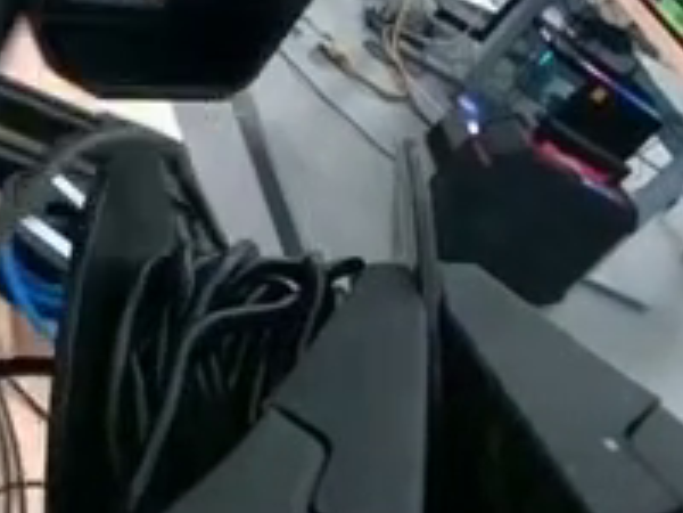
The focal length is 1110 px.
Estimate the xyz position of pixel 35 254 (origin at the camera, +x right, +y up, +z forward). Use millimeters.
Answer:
(-142, 2, 509)

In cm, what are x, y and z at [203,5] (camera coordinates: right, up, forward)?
(-2.1, 3.8, 16.3)

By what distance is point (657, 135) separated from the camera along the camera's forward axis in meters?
3.29

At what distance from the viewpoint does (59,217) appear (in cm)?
52.4

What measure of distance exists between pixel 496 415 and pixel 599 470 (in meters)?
0.01

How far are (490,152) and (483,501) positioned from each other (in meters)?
2.77

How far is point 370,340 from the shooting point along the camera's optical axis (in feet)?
0.28

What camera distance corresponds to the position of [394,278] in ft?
0.32

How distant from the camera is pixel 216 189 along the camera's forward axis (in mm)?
2407

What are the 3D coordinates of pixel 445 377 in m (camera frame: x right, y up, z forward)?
(0.008, -0.009, 0.090)

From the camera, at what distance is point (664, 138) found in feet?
10.84

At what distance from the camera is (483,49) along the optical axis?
3.91m

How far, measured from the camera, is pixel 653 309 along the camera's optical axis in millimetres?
3608

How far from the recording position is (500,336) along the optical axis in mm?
85
